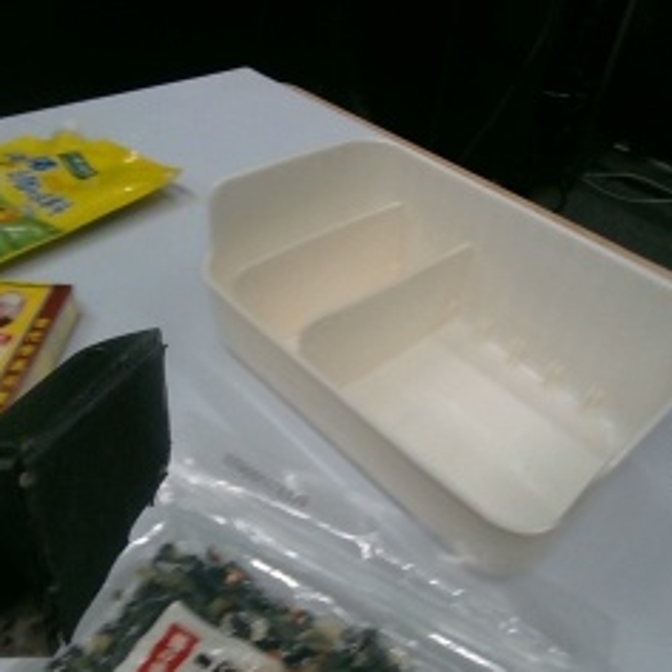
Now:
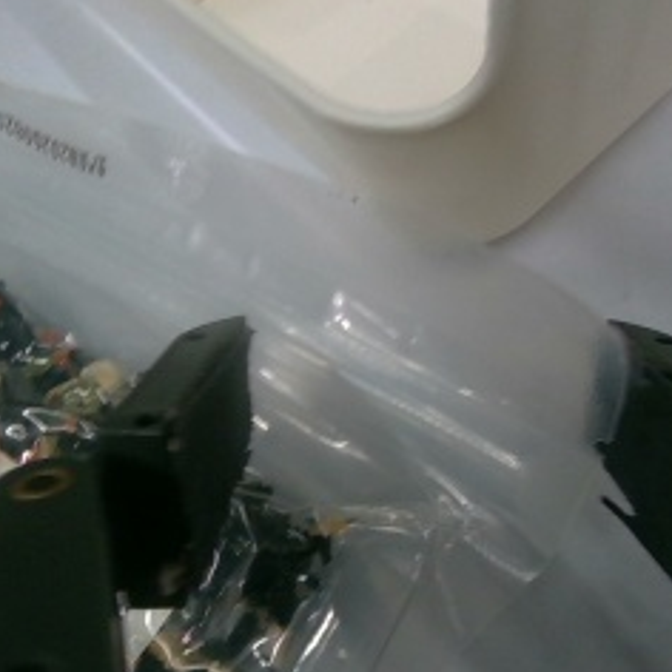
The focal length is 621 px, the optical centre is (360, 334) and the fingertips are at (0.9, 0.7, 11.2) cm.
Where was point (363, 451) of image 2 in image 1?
out of view
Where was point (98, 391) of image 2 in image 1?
[330, 635]
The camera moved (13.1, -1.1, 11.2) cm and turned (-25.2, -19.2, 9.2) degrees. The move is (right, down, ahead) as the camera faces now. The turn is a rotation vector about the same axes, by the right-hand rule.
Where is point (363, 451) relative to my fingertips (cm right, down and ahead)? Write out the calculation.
Same point in image 1: out of view, so can't triangulate
Depth ≈ 9.9 cm
Right of the camera = (x - centre x) · depth / focal length = (363 - 360) · 9.9 / 621 = 0.0 cm
Down from the camera = (y - centre y) · depth / focal length = (451 - 334) · 9.9 / 621 = 1.9 cm
From the fingertips = (right, down, depth) - fingertips = (0.0, 1.9, 9.9) - (0.9, 0.7, 11.2) = (-0.9, 1.2, -1.3) cm
Between the fingers? yes
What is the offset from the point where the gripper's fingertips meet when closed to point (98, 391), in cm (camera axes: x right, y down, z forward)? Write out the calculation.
Same point in image 1: (330, 635)
Lens distortion: small
Corrected for the turn = (330, 635) rotated by (25.2, 19.2, -9.2) degrees = (563, 331)
Shift in x = 563 - 98 = 465 px
Pixels from centre = 563 - 360 = 203 px
Depth = (focal length · move right - pixels from centre · move ahead) / shift = (621 · 13.1 - 203 · 11.2) / 465 = (8135.1 - 2273.6) / 465 = 5861.5 / 465 = 12.6 cm
Right of the camera = (x - centre x) · depth / focal length = (98 - 360) · 12.6 / 621 = -5.3 cm
Down from the camera = (y - centre y) · depth / focal length = (391 - 334) · 12.6 / 621 = 1.2 cm
From the fingertips = (right, down, depth) - fingertips = (-5.3, 1.2, 12.6) - (0.9, 0.7, 11.2) = (-6.2, 0.5, 1.4) cm
Between the fingers? no
